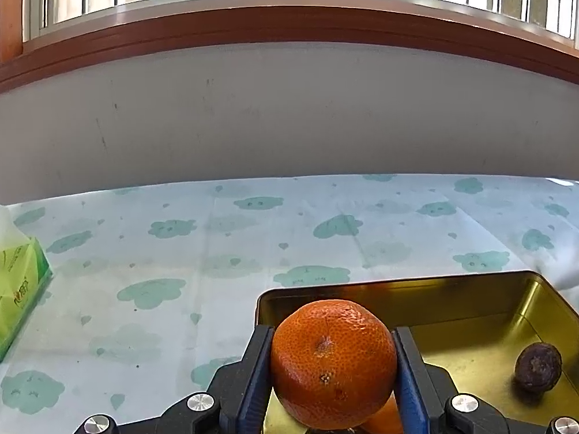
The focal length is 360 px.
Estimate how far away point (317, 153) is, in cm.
65.6
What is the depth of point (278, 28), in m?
0.526
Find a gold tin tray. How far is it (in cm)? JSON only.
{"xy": [472, 324], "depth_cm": 28.5}
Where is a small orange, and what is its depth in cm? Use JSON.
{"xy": [334, 355], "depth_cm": 9.6}
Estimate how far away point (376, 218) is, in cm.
45.3
